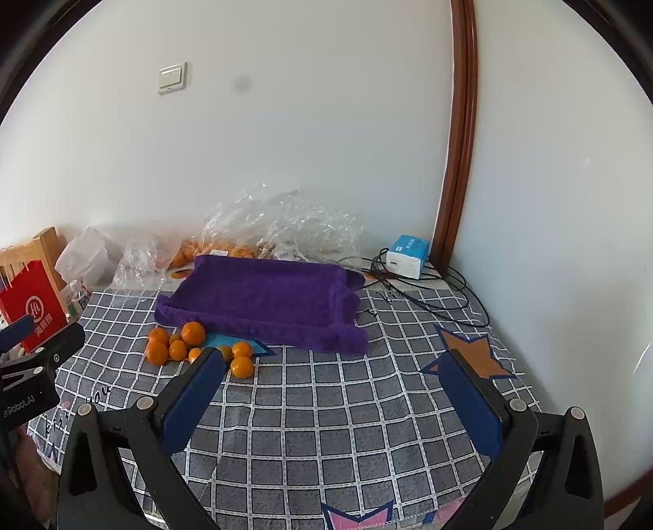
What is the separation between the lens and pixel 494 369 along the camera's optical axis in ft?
1.169

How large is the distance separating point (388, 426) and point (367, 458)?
0.052 m

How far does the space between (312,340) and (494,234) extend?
49.4 centimetres

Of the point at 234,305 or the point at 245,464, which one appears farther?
the point at 234,305

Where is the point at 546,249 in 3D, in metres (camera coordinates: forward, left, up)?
(0.353, -0.419, 0.056)

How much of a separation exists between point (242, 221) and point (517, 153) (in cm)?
69.7

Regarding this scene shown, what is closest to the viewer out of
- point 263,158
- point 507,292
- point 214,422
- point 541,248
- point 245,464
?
point 245,464

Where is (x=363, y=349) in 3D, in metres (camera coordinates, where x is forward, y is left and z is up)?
(0.386, -0.052, -0.113)

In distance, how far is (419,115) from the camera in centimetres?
55.7

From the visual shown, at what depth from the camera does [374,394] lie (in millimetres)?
328

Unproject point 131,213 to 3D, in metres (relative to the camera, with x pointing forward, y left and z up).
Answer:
(0.590, 0.632, 0.204)

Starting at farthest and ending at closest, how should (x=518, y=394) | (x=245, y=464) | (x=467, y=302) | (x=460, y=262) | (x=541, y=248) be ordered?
(x=460, y=262), (x=467, y=302), (x=541, y=248), (x=518, y=394), (x=245, y=464)

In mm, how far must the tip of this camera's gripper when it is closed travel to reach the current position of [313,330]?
267

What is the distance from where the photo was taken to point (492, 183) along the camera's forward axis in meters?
0.498

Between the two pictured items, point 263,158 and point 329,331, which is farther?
point 263,158

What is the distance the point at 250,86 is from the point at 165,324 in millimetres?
591

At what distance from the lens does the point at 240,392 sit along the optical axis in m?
0.312

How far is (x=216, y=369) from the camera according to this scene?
98mm

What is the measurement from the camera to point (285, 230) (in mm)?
628

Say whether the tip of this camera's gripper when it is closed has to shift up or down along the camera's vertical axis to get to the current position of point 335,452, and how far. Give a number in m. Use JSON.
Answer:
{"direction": "down", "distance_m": 0.174}

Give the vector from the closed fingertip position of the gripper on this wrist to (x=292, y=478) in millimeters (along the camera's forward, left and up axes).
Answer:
(91, 45, -194)

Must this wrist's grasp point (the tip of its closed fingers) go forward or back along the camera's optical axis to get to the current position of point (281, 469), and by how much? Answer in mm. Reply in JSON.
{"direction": "forward", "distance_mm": 98}

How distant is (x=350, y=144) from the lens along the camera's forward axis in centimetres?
59.2

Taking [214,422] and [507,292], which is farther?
[507,292]

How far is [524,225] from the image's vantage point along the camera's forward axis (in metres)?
0.411

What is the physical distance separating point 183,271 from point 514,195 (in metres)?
0.820

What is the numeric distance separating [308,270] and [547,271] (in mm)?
514
